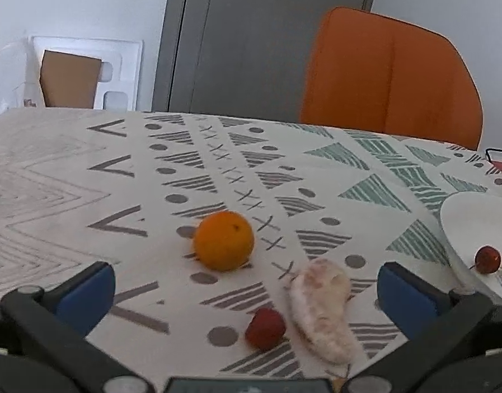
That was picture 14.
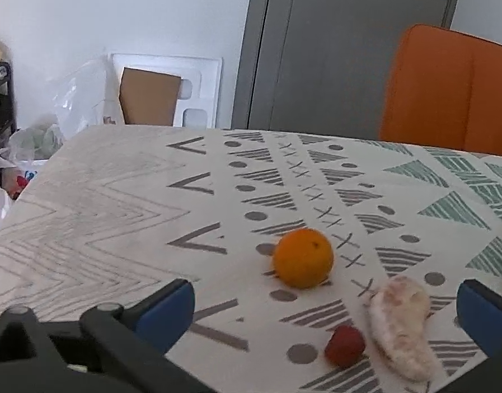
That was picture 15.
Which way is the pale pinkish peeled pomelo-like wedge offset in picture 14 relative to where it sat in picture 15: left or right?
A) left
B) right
A) left
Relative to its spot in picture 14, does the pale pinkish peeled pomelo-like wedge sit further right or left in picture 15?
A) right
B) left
A) right
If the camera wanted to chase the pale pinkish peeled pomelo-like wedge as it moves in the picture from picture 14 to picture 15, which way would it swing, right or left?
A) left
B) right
B) right
